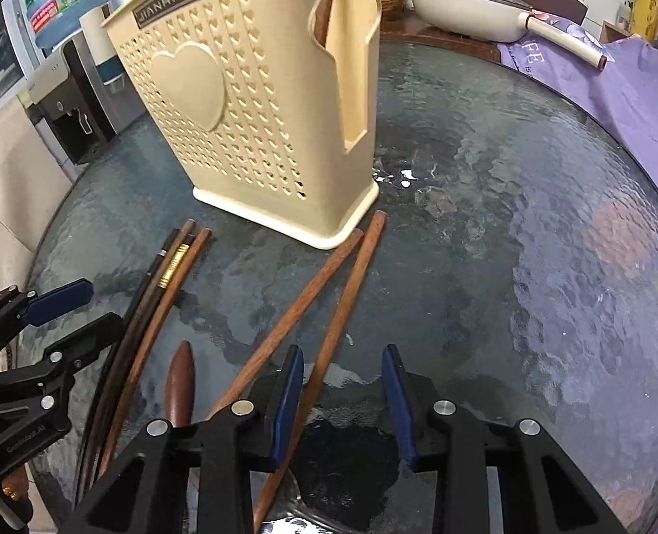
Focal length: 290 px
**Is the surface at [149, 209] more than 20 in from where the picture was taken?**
no

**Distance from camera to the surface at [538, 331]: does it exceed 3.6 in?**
yes

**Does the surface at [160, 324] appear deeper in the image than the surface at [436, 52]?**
no

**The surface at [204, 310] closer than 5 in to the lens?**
no

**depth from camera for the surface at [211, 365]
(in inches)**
About 5.4 in from the camera.

